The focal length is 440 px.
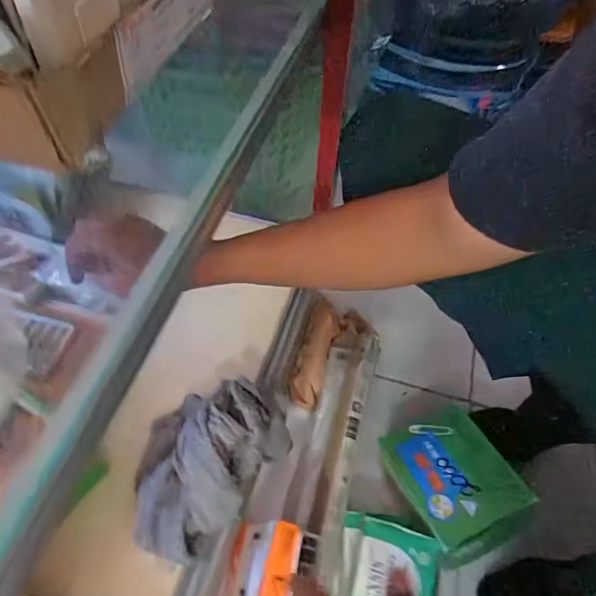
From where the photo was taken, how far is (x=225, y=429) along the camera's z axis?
0.397 metres

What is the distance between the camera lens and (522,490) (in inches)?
17.14

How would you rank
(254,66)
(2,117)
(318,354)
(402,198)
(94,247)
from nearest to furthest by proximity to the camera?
1. (2,117)
2. (402,198)
3. (94,247)
4. (254,66)
5. (318,354)

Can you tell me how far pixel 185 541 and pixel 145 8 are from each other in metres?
0.392

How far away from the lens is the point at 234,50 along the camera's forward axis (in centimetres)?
49.0

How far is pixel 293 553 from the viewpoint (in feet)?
1.269

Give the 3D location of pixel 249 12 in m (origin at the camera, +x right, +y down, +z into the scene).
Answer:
(-0.049, -0.287, 0.447)

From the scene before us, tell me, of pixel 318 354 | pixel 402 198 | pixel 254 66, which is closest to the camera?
pixel 402 198

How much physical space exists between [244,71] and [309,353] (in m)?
0.354

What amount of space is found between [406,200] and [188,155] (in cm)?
38.8

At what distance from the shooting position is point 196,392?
48.3 cm

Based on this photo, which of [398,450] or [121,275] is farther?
[398,450]

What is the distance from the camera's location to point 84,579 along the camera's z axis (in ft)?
1.252

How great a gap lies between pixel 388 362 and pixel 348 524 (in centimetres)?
22.6

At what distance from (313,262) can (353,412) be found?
222 mm

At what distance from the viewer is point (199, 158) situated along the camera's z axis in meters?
0.628

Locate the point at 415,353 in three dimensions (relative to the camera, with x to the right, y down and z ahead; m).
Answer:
(0.166, 0.078, 0.623)

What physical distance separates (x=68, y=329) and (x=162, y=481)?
0.209m

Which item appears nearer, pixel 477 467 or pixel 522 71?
pixel 477 467

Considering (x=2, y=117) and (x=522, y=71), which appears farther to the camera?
(x=522, y=71)

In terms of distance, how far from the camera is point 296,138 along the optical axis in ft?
2.003

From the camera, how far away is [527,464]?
1.632ft

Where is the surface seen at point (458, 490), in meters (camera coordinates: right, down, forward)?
(0.161, 0.193, 0.443)
